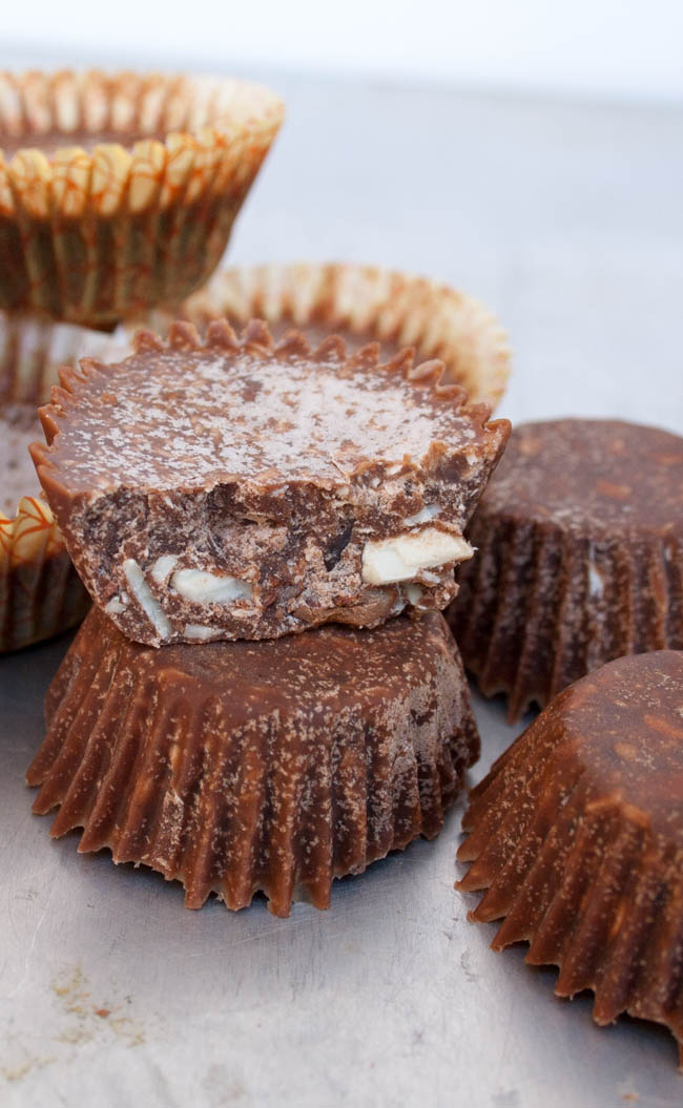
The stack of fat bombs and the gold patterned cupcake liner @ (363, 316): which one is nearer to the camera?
The stack of fat bombs
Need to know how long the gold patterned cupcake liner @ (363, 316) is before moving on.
~0.049 m
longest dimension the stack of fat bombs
~0.055 m
